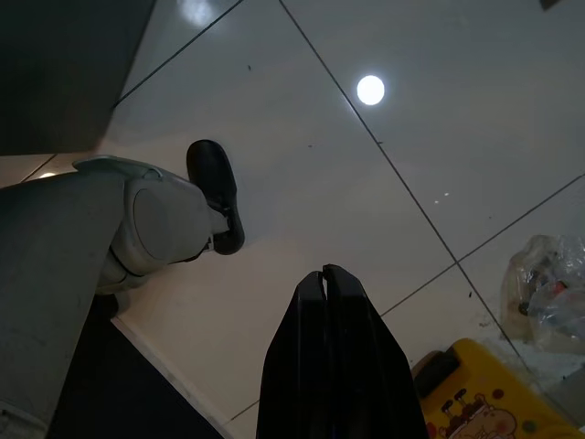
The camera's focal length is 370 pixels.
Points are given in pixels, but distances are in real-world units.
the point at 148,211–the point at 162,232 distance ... 1 inch
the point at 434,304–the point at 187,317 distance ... 18 inches
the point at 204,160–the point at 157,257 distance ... 13 inches
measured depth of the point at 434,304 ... 26 inches
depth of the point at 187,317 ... 27 inches
